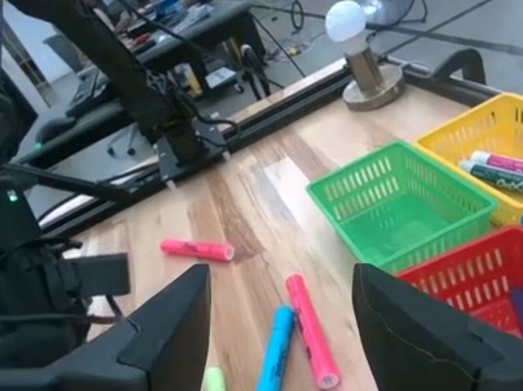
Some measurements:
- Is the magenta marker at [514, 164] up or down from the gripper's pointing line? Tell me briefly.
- You'd move down.
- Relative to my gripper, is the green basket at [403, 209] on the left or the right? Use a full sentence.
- With respect to the fingers, the green basket at [403, 209] is located on the right.
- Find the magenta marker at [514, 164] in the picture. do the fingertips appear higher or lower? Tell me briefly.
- The fingertips are lower in the picture.
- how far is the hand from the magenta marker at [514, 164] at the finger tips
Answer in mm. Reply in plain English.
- Distance from the fingertips to the magenta marker at [514, 164]: 383 mm.
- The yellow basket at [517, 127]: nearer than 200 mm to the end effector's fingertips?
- No.
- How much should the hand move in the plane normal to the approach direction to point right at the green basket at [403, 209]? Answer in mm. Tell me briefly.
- Move 159 mm to the right and 104 mm down.
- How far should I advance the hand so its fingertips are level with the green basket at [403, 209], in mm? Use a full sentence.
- Measured along the approach axis, the fingertips are short of the green basket at [403, 209] by 318 mm.
